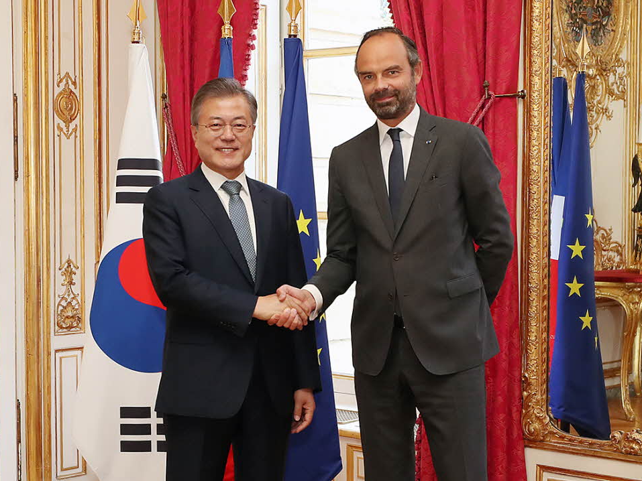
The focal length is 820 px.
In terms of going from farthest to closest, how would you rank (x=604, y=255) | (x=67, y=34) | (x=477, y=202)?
(x=67, y=34), (x=604, y=255), (x=477, y=202)

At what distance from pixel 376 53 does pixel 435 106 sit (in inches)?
28.3

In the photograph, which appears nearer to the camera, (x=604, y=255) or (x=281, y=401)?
(x=281, y=401)

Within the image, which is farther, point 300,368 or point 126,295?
point 126,295

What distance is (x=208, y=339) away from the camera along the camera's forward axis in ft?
6.97

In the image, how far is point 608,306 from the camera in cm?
268

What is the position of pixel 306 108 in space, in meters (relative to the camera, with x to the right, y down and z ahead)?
(-0.05, -0.49, 3.01)

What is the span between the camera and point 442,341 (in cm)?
204

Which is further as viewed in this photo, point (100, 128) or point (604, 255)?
point (100, 128)

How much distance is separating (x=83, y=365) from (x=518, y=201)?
171cm

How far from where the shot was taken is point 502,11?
2.66 m

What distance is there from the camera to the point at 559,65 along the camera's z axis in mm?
2696

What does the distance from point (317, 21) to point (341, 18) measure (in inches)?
4.4

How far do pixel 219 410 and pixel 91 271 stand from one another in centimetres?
167

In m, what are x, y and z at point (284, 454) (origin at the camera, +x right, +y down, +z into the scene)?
(-0.10, 0.59, 2.23)

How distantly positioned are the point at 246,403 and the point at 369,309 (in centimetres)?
41

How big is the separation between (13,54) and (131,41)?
0.47 meters

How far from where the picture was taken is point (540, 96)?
8.79 ft

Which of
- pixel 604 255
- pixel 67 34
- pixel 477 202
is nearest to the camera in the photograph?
pixel 477 202

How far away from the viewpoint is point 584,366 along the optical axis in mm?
2720

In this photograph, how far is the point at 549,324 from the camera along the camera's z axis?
2716 mm

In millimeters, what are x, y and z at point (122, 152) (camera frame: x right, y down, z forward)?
(-754, -335, 3101)

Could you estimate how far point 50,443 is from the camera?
3398mm
